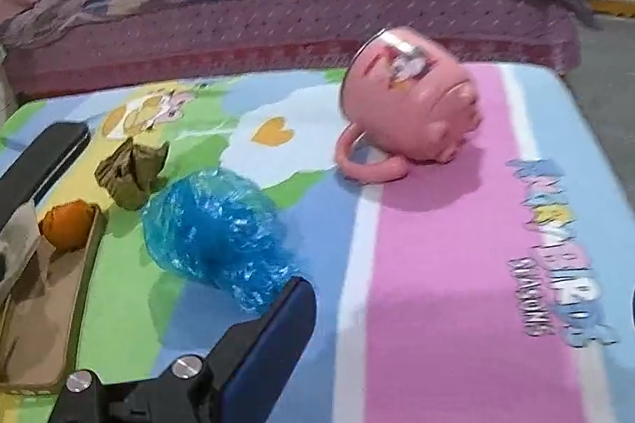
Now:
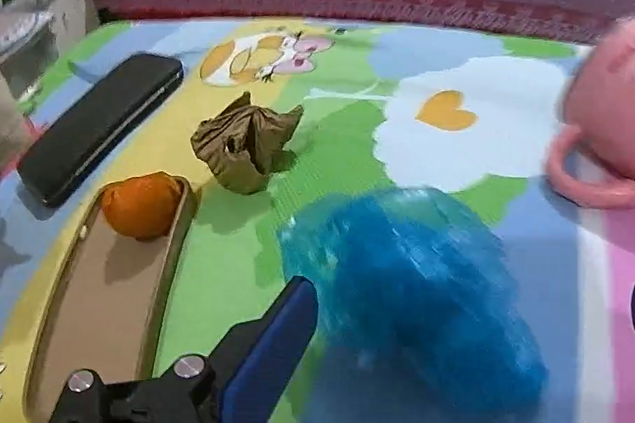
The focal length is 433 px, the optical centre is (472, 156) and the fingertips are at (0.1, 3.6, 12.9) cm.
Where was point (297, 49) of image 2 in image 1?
[171, 104]
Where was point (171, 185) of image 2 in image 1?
[87, 209]
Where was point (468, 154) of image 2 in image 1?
[285, 160]
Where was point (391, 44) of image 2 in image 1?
[238, 89]
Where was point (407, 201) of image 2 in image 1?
[204, 177]
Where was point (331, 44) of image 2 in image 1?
[195, 96]
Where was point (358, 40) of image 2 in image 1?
[215, 90]
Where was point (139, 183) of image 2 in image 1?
[66, 209]
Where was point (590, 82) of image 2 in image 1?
[351, 87]
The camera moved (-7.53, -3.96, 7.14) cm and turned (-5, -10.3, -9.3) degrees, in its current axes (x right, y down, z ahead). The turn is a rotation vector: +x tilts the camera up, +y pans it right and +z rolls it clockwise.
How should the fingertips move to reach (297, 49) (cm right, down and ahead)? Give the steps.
Same point in image 1: (171, 104)
Lens distortion: too large to triangulate
Estimated depth: about 29.8 cm
Right of the camera: about -13.1 cm
Down from the camera: about -8.1 cm
Offset = (right, down, depth) - fingertips = (-13.1, -8.1, 29.8) - (0.1, 3.6, 12.9) = (-13.2, -11.7, 16.9) cm
If I closed now, would that point be between the fingertips? no
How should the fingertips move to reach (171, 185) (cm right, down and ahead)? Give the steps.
Same point in image 1: (87, 209)
Lens distortion: too large to triangulate
Estimated depth: about 17.5 cm
Right of the camera: about -14.8 cm
Down from the camera: about 1.4 cm
Offset = (right, down, depth) - fingertips = (-14.8, 1.4, 17.5) - (0.1, 3.6, 12.9) = (-14.9, -2.2, 4.6) cm
If I closed now, would that point be between the fingertips? no
